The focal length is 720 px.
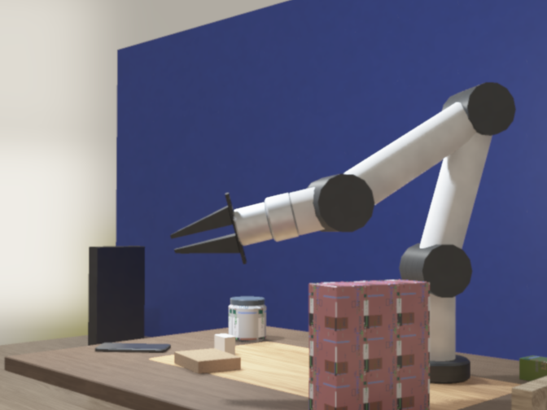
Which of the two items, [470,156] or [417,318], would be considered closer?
[417,318]

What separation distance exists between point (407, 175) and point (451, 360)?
337mm

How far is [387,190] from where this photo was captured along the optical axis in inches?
46.72

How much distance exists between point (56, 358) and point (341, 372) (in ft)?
2.547

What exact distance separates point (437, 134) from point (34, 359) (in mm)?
889

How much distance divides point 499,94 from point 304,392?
2.021 ft

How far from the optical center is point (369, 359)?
2.940 feet

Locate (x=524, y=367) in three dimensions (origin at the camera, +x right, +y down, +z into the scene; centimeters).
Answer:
(44.0, 28.5, 126.6)

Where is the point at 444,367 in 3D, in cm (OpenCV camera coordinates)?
(29.1, 27.6, 122.5)

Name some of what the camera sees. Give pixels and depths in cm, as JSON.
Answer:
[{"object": "box", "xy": [368, 359], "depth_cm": 89.5}, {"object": "phone", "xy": [133, 347], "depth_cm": 152.5}, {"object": "jar", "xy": [247, 319], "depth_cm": 166.1}]

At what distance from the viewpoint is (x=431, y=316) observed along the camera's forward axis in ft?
4.119

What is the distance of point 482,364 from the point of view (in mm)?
1408

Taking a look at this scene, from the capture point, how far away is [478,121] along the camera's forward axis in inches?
49.75

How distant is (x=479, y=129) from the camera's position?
1264 millimetres

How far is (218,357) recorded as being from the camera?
1332mm

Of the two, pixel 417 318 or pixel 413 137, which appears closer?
pixel 417 318

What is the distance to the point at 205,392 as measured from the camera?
114.8 centimetres
